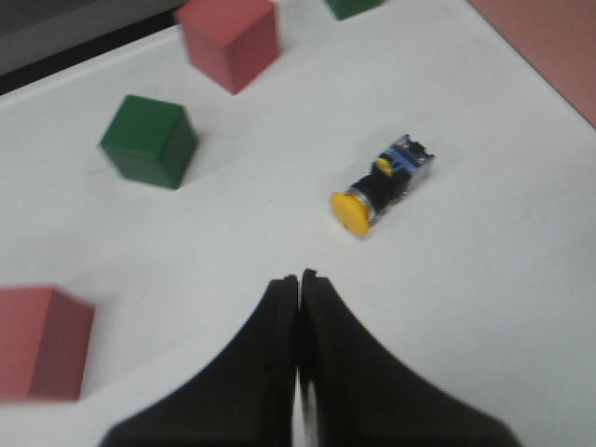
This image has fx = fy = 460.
<question>Find the distance between the point at (533, 305) and the point at (196, 361). (Unit: millimetres) Tell me briefly.</question>
<answer>Close to 228 millimetres.</answer>
<question>From this vantage point, how far off is the point at (337, 420)? (Unit: millimetres) Tell me briefly.</question>
<answer>Close to 64 millimetres.</answer>
<question>How far is the point at (105, 307) to the point at (426, 93)? (Unit: millimetres) Tell me briefly.</question>
<answer>roughly 304 millimetres</answer>
<question>Give me the depth of the point at (276, 36). (Unit: millimetres) Tell me briefly.</question>
<answer>Roughly 394 millimetres from the viewpoint.</answer>
<question>Let me know the depth of the point at (533, 305). (Unit: millimetres) Tell me briefly.</question>
<answer>Looks like 307 millimetres.</answer>
<question>How far is the point at (196, 361) from where the picture was taken? (Unit: millimetres) Tell me briefly.</question>
<answer>Maybe 305 millimetres.</answer>
